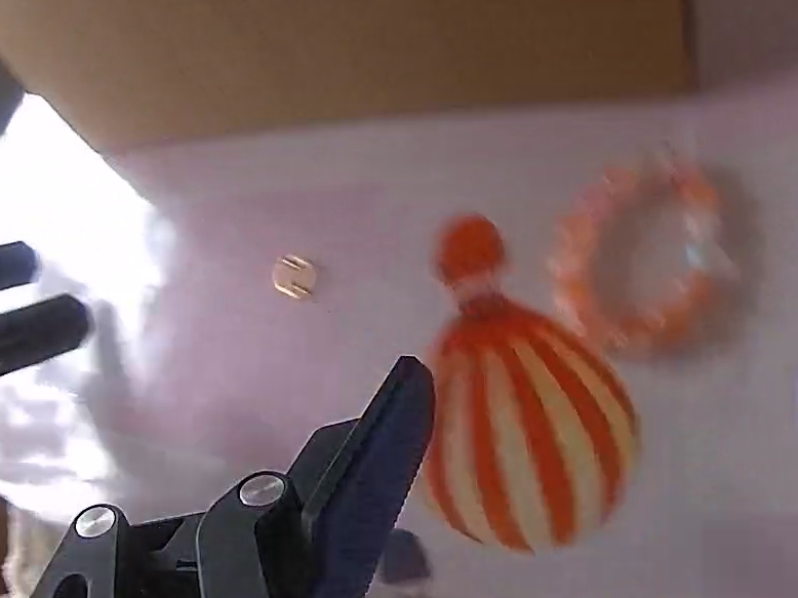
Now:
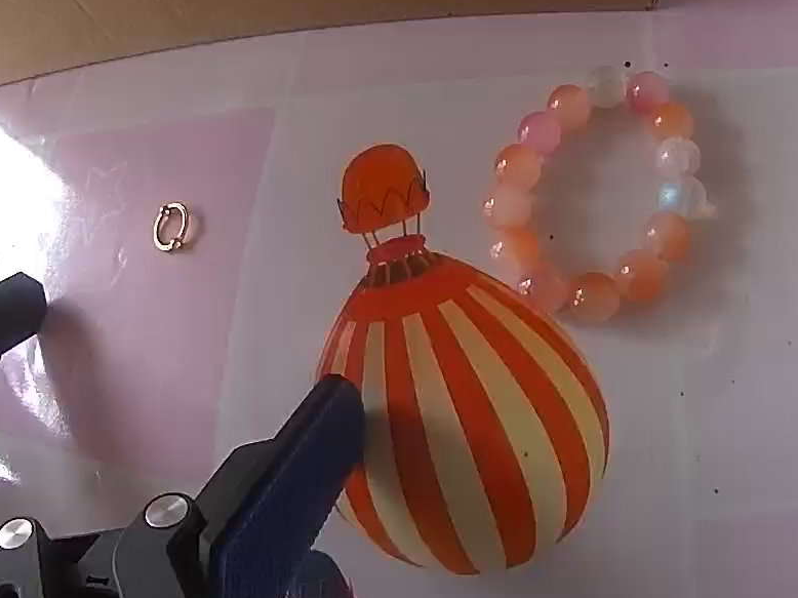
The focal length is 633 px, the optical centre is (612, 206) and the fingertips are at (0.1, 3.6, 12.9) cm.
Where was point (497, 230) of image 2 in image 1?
[559, 283]
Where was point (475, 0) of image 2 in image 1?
[543, 96]
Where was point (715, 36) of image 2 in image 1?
[741, 116]
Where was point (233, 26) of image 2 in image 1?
[344, 114]
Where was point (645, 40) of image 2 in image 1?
[682, 122]
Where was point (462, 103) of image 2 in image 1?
[532, 181]
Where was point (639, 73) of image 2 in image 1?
[675, 152]
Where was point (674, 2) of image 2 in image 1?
[710, 86]
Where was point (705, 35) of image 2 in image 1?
[732, 116]
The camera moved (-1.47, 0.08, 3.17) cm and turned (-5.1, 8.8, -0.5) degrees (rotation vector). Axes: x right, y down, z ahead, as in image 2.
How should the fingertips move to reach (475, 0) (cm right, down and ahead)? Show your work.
In image 1: (543, 96)
Lens distortion: too large to triangulate
Depth by eye ≈ 15.1 cm
Right of the camera ≈ -3.5 cm
Down from the camera ≈ -5.2 cm
Offset = (right, down, depth) - fingertips = (-3.5, -5.2, 15.1) - (0.1, 3.6, 12.9) = (-3.6, -8.8, 2.2) cm
Would the fingertips close on that exact spot? no
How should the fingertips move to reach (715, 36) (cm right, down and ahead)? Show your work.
In image 1: (741, 116)
Lens distortion: small
Corrected for the turn = (741, 116) rotated by (5.1, -8.8, 0.5) degrees = (644, 61)
Shift in x = 644 - 715 = -71 px
Pixels from centre = 644 - 612 = 32 px
Depth = (focal length * move right - pixels from centre * move ahead) / shift = (633 * (-1.47) - 32 * 3.17) / (-71) = (-930.51 - 101.44) / (-71) = -1031.95 / (-71) = 14.5 cm
Right of the camera = (x - centre x) * depth / focal length = (715 - 612) * 14.5 / 633 = 2.4 cm
Down from the camera = (y - centre y) * depth / focal length = (36 - 206) * 14.5 / 633 = -3.9 cm
Offset = (right, down, depth) - fingertips = (2.4, -3.9, 14.5) - (0.1, 3.6, 12.9) = (2.3, -7.5, 1.6) cm
Would the fingertips close on that exact spot? no
